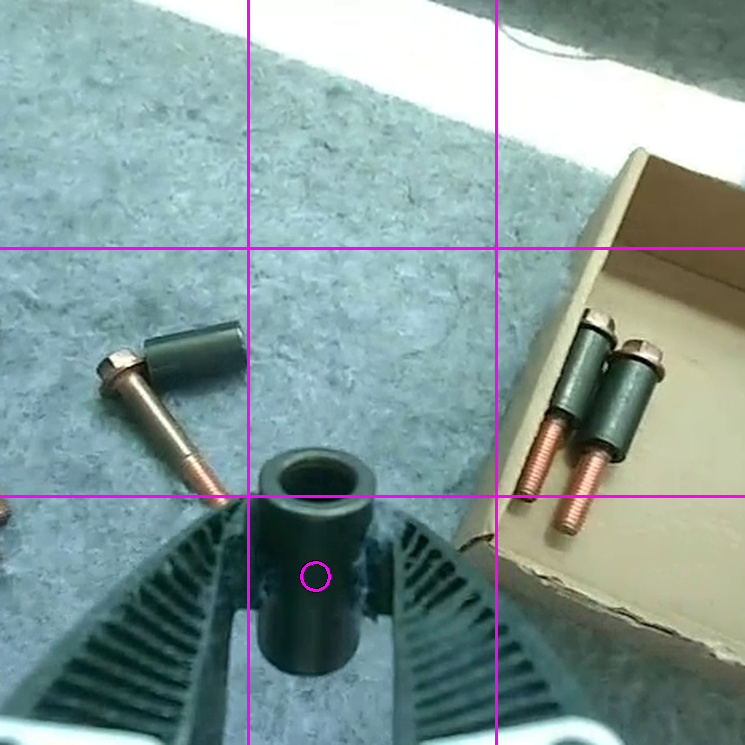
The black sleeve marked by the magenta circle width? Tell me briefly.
Approximately 1.7 cm.

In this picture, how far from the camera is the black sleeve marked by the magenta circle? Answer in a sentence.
The depth is 11.3 cm.

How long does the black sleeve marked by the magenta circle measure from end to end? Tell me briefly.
3.8 cm end to end.

